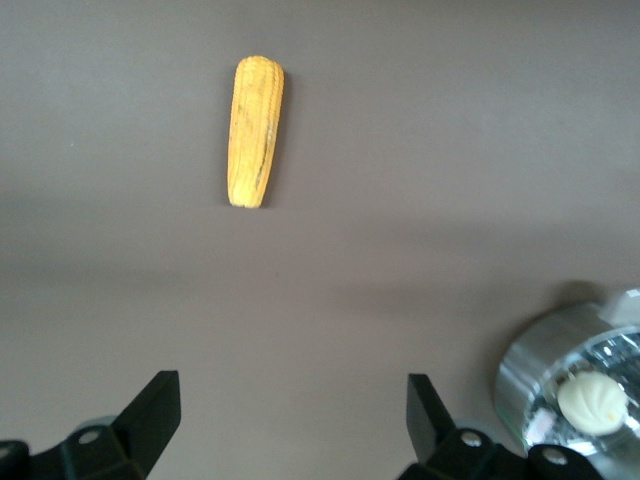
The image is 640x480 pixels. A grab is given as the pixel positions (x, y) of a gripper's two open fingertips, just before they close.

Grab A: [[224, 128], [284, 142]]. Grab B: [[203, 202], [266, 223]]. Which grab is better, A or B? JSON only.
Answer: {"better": "A", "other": "slips"}

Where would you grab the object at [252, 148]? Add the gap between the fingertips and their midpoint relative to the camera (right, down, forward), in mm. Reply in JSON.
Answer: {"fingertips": [[223, 130], [286, 140]], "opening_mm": 69, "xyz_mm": [-74, -117, 424]}

